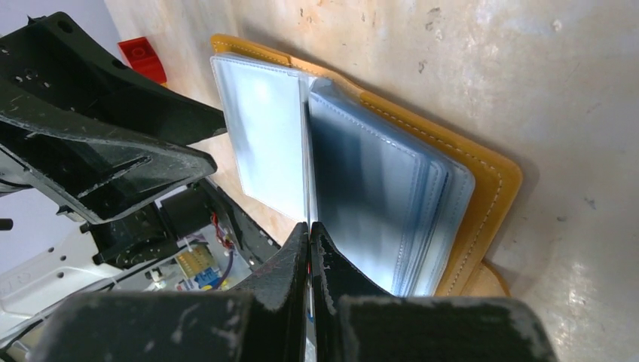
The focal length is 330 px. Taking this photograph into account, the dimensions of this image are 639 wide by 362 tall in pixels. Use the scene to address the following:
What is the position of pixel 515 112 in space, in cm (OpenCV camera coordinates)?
(4.8, -1.7, 7.9)

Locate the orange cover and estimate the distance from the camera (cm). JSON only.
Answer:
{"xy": [482, 181], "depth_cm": 9.2}

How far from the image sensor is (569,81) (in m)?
0.068

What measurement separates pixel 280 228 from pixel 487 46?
0.757ft

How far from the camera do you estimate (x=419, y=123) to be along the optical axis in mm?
102

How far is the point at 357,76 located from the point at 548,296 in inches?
3.67

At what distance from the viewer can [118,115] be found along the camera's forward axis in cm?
21.6

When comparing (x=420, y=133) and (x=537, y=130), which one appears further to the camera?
(x=420, y=133)

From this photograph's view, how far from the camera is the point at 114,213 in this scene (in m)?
0.197

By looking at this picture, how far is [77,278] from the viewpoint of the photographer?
0.390 metres

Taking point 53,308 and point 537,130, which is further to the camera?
point 53,308

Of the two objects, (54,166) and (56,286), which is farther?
(56,286)

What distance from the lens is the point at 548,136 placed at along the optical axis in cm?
7.5

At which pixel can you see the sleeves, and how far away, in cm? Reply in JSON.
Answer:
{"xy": [376, 196], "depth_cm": 12.2}

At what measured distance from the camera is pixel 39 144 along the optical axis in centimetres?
17.0

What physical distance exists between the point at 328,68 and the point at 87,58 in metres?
0.158

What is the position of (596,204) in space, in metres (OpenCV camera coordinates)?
(0.063, 0.005, 0.074)

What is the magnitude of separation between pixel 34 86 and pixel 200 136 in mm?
92

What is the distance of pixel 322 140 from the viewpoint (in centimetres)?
13.5
